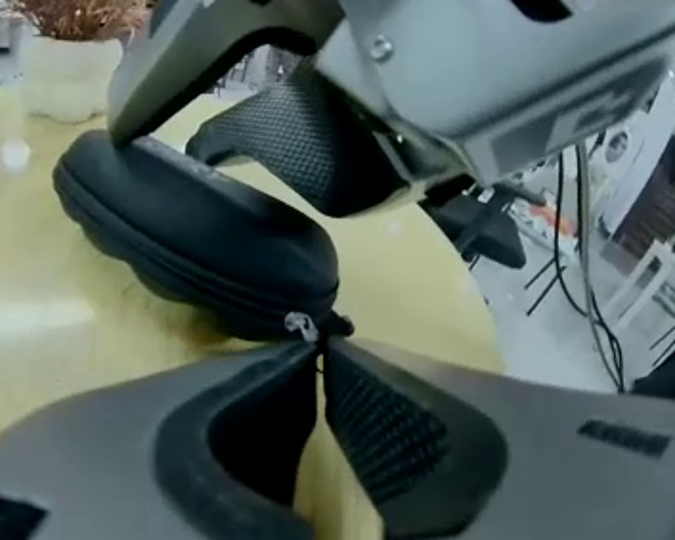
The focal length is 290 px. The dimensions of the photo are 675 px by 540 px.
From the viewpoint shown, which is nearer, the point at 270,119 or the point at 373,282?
the point at 270,119

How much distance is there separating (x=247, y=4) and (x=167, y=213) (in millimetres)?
82

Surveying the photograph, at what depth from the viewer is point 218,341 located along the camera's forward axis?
126mm

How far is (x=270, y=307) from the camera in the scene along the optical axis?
108 mm

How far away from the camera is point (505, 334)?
57.13 inches

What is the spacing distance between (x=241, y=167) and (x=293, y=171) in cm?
14.4

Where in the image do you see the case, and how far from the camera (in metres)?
[184,221], 0.095 metres

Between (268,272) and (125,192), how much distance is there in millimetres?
77

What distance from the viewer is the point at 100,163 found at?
106 millimetres

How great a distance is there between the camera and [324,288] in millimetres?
116

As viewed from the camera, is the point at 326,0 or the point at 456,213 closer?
the point at 326,0

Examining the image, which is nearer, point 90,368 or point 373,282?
point 90,368

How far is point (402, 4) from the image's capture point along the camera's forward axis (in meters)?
0.047

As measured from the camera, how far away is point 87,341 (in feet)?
0.322

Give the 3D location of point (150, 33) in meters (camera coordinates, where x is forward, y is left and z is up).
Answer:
(0.075, 0.075, 0.090)

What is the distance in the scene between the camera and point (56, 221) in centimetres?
12.4

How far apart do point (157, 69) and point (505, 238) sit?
48.86 inches

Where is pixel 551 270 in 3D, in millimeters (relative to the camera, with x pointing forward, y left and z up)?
(1762, -1450, -69)
